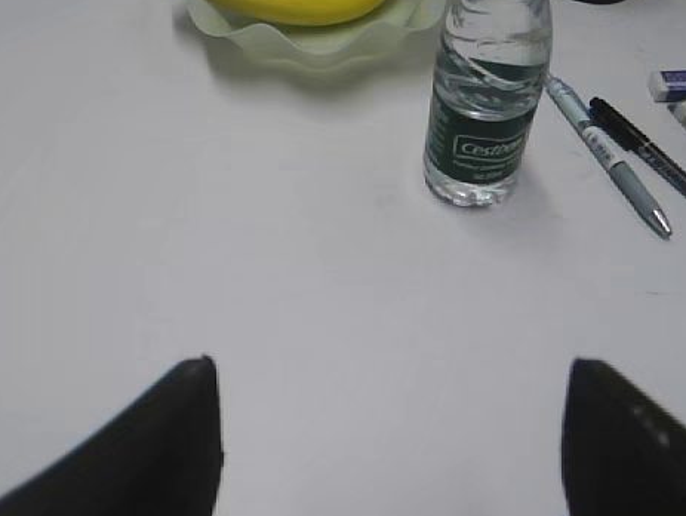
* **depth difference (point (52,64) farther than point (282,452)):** 15.3 centimetres.
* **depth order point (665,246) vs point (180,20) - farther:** Point (180,20).
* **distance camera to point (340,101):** 48.7 centimetres.
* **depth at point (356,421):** 36.3 centimetres.
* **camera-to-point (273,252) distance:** 41.9 centimetres.
